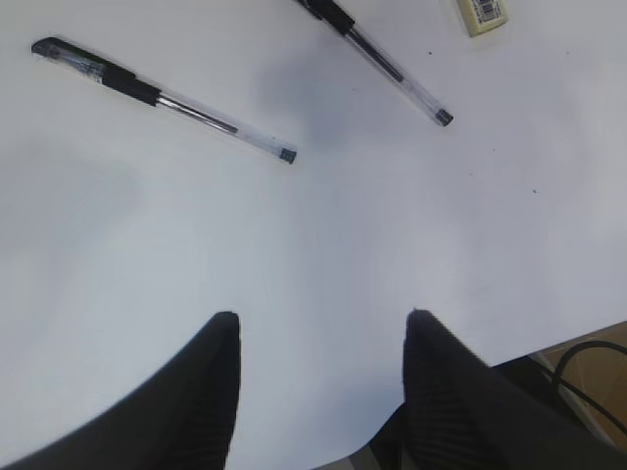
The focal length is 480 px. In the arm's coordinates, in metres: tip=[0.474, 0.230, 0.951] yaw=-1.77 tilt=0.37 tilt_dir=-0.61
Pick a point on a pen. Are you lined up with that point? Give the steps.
Pen: pixel (55, 49)
Going straight down, the gripper lands at: (275, 263)
Gap right in the image ≈ -0.118 m
Gap up in the image ≈ 0.117 m
Image right, in the arm's axes = (cos(yaw), sin(yaw)) = (cos(-1.77), sin(-1.77)) = (-0.198, -0.980)
Image up, in the arm's axes = (-sin(yaw), cos(yaw)) = (0.980, -0.198)
Move = gap right × image right + gap up × image up = -0.118 × (-0.198, -0.980) + 0.117 × (0.980, -0.198) = (0.138, 0.092) m
New position = tip + move = (0.474, 0.230) + (0.138, 0.092) = (0.612, 0.322) m
Length of the move = √(0.138² + 0.092²) = 0.166 m
Lined up (within 0.02 m)? 0.166 ≥ 0.02, so no
